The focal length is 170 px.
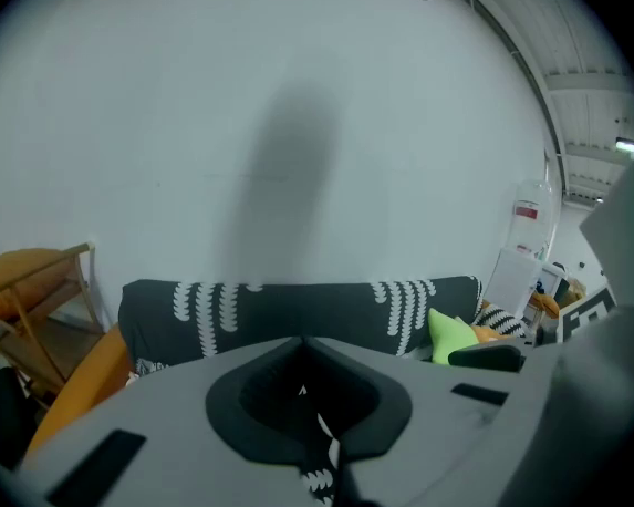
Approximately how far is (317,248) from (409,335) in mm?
496

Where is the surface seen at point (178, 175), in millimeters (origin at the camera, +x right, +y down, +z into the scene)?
(-338, -196, 312)

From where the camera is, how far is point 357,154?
421 mm

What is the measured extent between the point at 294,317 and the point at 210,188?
15.78 inches

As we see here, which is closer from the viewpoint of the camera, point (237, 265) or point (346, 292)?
point (237, 265)

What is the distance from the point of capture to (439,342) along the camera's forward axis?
504 mm

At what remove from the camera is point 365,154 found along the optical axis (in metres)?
0.426

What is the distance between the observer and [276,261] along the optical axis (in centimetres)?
44.7

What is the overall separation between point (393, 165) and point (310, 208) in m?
0.293

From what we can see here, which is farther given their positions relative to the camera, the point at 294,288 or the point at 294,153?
the point at 294,288

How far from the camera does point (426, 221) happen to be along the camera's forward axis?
558mm

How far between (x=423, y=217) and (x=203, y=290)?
74.0cm

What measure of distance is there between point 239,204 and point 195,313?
0.307m

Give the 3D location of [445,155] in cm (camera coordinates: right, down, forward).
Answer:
(48.5, -36.1, 49.5)

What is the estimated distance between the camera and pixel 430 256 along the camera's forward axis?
61.9 cm

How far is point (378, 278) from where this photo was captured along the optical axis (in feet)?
1.865

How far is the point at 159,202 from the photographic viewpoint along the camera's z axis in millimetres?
313

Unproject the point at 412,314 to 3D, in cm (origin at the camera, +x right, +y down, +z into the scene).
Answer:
(35.6, 22.6, 56.5)

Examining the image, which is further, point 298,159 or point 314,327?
point 314,327

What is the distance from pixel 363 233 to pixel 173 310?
22.77 inches

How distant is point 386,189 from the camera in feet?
1.567
